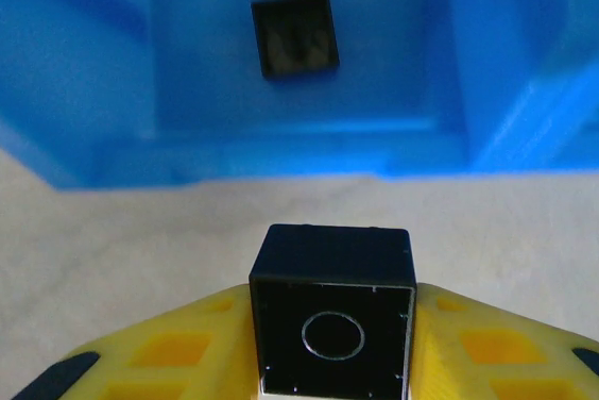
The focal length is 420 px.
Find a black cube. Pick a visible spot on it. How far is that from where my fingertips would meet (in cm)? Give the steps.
Where the fingertips would meet: at (333, 308), depth: about 9.3 cm
Black cube: at (334, 287), depth: about 7.7 cm
Ahead = object depth - fingertip depth = 7.7 - 9.3 = -1.6 cm
Right of the fingertips: about 0.0 cm
Down from the fingertips: about -1.0 cm
Straight-line distance = sqrt(ahead^2 + right^2 + down^2) = sqrt((-1.6)^2 + 0.0^2 + (-1.0)^2) = 1.9 cm
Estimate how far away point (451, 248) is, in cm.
20.0
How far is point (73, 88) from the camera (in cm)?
13.2
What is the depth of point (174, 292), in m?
0.20
